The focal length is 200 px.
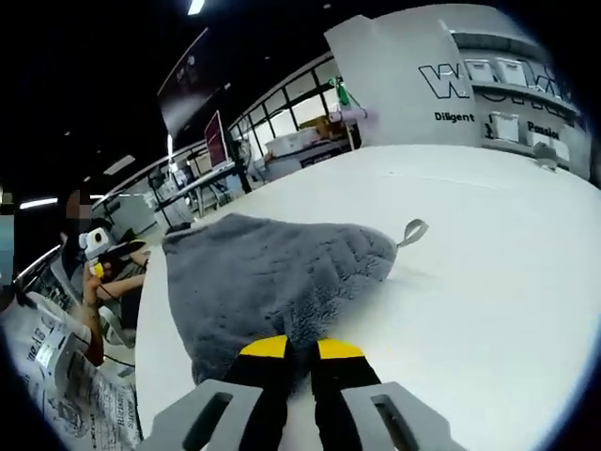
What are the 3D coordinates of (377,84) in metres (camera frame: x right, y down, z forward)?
(0.955, -1.992, 1.770)

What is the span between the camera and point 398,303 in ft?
0.452

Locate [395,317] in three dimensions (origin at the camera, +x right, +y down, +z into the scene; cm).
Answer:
(7.1, 5.6, 12.9)

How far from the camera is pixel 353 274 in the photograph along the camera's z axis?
0.438 feet

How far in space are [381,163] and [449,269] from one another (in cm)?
51.6

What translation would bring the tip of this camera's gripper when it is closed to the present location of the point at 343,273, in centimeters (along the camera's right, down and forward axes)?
(1.8, -3.3, 0.7)

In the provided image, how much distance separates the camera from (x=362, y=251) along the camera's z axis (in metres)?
0.146

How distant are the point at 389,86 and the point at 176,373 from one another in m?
2.852

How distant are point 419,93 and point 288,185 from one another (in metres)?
2.354

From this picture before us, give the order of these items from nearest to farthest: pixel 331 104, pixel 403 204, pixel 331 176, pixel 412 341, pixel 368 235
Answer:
pixel 412 341 < pixel 368 235 < pixel 403 204 < pixel 331 176 < pixel 331 104

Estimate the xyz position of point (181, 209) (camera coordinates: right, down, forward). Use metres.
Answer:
(-2.130, -0.570, 3.044)

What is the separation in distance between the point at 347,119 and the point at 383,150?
1496 millimetres

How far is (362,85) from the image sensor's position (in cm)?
188.3

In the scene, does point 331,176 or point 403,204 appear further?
point 331,176

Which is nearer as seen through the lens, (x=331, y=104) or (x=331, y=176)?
(x=331, y=176)

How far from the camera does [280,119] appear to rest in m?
4.170

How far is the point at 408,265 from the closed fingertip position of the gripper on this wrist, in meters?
0.104

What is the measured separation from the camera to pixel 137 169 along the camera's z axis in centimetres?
425.9

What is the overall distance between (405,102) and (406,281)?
261.7 cm

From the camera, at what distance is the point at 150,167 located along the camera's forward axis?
4.553m

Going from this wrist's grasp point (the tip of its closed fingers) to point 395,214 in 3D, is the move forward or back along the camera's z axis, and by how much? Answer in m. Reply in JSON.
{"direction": "forward", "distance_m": 0.129}

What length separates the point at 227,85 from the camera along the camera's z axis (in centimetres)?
49.3

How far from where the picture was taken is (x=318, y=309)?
0.117m

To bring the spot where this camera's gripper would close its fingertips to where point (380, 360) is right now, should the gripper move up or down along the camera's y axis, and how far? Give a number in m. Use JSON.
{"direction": "down", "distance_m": 0.021}

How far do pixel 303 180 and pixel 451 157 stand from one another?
1.647 feet

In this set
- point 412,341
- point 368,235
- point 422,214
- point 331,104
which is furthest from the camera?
point 331,104

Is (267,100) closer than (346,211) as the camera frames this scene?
No
